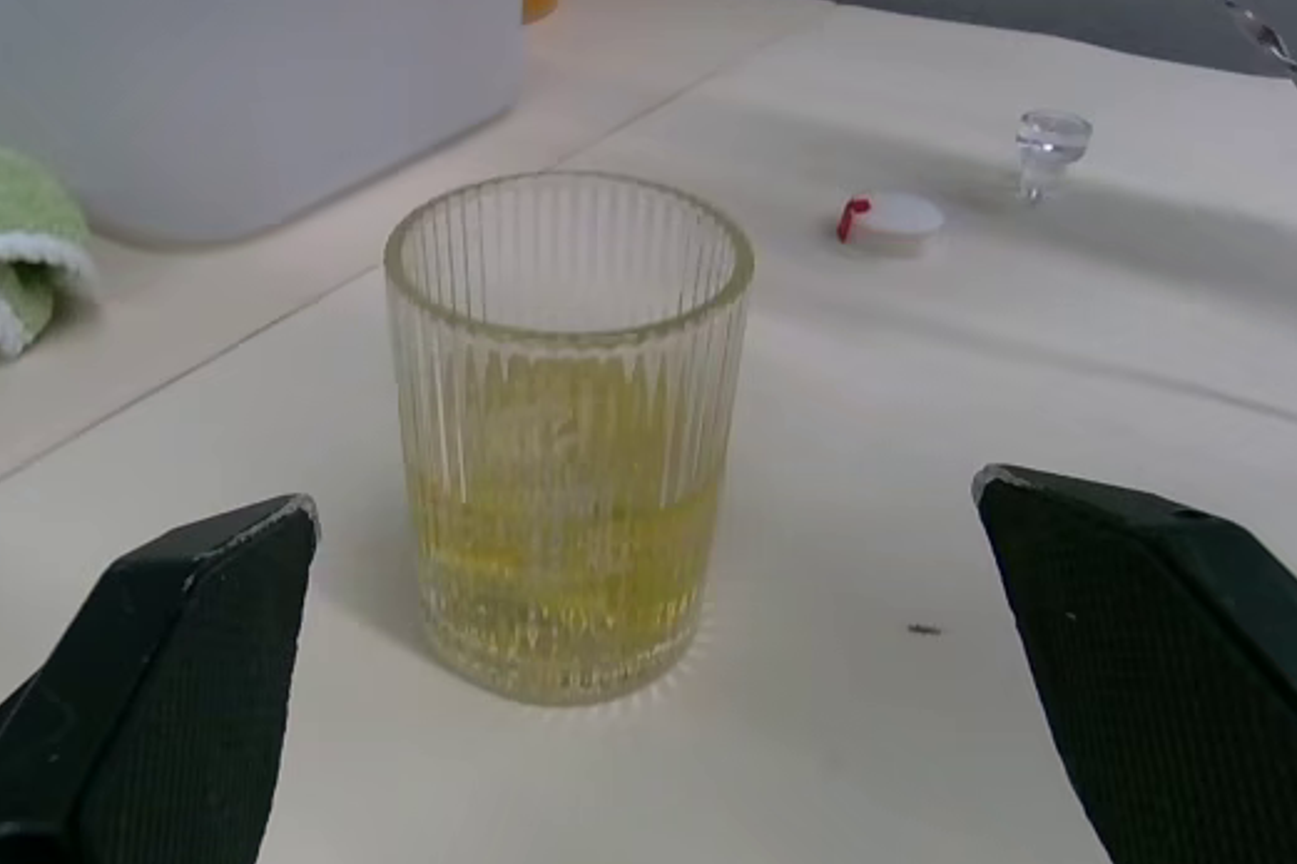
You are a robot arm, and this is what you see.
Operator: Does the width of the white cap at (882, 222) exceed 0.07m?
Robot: No.
